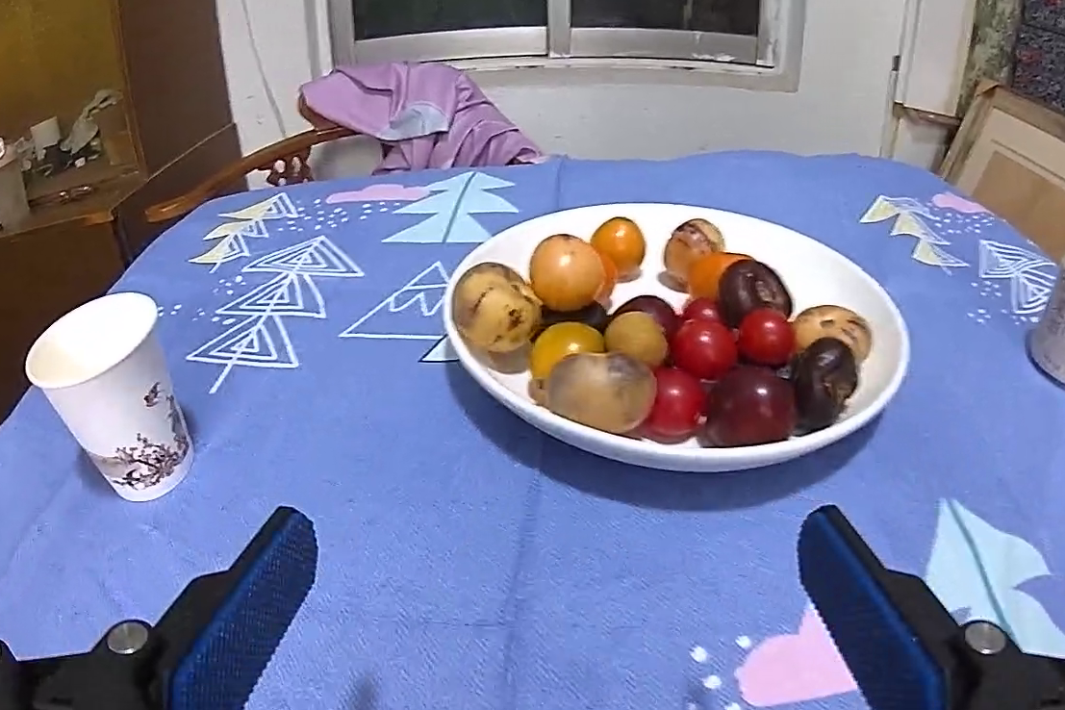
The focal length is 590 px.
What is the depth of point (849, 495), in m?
0.241
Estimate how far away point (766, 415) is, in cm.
23.1
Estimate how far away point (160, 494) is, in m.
0.238
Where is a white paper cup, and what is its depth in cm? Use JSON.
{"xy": [102, 372], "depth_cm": 19.0}
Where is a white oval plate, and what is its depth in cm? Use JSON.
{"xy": [818, 277], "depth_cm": 36.1}
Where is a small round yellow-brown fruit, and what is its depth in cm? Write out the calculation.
Pixel: (497, 312)
Edges: (497, 263), (497, 352)
Size in the image = 352 - 263 = 89 px
True size ≈ 4.4 cm
Distance = focal length × true size / size in the image = 590 × 4.4 / 89 = 29.2 cm
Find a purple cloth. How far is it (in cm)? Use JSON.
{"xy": [428, 116], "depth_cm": 99.6}
